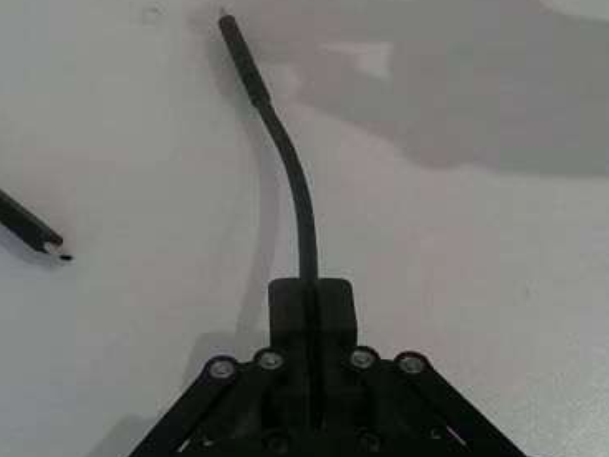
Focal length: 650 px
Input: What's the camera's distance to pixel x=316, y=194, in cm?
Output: Roughly 21.0 cm from the viewpoint.
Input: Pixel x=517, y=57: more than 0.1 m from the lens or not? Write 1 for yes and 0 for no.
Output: 1
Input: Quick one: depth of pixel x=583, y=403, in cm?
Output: Depth: 18.5 cm.
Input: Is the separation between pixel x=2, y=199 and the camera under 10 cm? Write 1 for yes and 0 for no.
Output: 0
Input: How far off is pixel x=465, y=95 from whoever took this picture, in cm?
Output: Somewhere near 23.2 cm.
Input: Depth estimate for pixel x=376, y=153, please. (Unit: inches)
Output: About 8.6 in from the camera.
